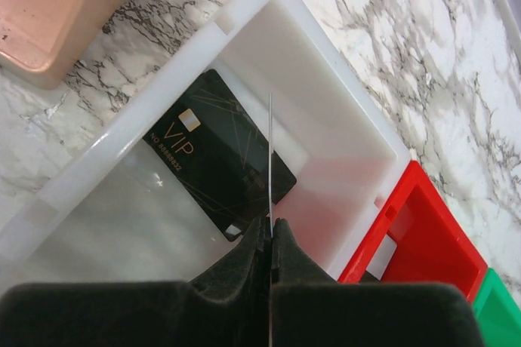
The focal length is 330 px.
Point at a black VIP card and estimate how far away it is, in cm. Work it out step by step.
Pixel: (216, 162)
Endpoints: (183, 186), (255, 126)
Size in pixels = √((255 − 183)² + (186 − 126)²) = 94 px
Real size ≈ 5.8 cm
Distance from the camera = focal length × real size ÷ size in pixels = 330 × 5.8 ÷ 94 = 20.4 cm
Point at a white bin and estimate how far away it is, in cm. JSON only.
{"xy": [152, 98], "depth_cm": 11.1}
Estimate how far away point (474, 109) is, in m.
0.348
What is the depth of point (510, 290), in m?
0.425
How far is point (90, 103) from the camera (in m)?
0.168
